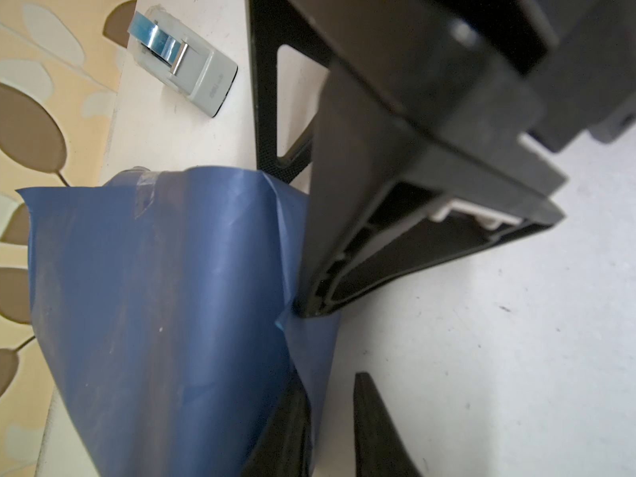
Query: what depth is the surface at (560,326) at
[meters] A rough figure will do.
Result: 0.10 meters
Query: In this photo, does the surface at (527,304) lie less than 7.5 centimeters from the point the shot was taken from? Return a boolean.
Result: false
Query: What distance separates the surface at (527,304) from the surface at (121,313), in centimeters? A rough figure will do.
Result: 19 centimeters
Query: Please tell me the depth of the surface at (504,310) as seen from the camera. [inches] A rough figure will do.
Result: 4 inches
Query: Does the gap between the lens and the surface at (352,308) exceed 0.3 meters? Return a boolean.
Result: false
